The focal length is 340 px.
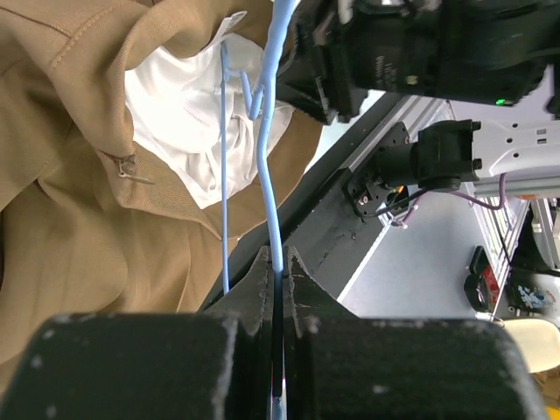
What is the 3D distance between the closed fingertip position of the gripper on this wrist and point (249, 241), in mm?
237

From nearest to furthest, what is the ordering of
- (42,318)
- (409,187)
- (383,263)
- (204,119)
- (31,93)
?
(31,93), (42,318), (204,119), (383,263), (409,187)

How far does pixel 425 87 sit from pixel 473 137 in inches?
9.05

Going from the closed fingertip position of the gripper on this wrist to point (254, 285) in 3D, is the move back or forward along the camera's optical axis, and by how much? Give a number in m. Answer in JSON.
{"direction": "back", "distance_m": 0.052}

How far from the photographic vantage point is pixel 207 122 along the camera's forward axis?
11.13 inches

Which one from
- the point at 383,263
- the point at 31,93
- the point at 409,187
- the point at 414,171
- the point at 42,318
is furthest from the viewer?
the point at 409,187

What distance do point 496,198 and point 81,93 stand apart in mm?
1014

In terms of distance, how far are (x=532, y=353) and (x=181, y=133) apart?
1.734 metres

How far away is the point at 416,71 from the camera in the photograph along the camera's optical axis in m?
0.217

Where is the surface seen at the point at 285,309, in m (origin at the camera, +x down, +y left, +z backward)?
(0.023, -0.001, -0.081)

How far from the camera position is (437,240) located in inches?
26.14

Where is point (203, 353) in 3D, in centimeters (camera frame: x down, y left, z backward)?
(1.3, 0.8, -3.2)

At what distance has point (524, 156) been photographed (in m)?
0.380

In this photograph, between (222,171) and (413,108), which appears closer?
(222,171)

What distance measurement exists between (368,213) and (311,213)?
8.7 centimetres

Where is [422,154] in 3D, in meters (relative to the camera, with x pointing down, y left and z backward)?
(-0.077, -0.184, -0.450)

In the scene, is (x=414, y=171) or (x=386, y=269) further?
(x=386, y=269)

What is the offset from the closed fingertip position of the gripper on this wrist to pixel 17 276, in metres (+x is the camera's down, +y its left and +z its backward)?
(0.015, 0.135, -0.025)

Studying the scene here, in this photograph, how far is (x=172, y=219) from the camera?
28.8 centimetres

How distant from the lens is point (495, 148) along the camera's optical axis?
1.293ft

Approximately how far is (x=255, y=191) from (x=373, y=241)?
25.3 cm

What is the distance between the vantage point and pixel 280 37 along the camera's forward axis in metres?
0.105

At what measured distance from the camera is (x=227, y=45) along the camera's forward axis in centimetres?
30.1

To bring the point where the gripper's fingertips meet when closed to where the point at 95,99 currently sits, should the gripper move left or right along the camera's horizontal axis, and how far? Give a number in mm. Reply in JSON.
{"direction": "left", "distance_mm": 68}

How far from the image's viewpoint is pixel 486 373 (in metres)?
0.031

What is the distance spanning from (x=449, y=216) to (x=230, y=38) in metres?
0.581

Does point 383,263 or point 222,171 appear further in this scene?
point 383,263
